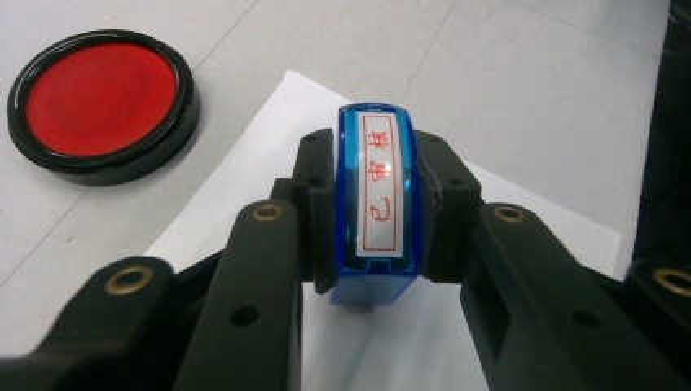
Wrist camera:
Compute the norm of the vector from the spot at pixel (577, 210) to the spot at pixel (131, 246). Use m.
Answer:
around 0.173 meters
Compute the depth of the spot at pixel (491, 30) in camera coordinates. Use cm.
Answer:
around 18.2 centimeters
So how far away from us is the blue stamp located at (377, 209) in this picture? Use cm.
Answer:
around 8.9 centimeters
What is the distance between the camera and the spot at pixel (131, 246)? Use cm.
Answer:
around 12.7 centimeters
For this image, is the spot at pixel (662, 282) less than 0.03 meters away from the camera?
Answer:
no
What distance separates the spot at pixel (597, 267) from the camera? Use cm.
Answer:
around 13.3 centimeters
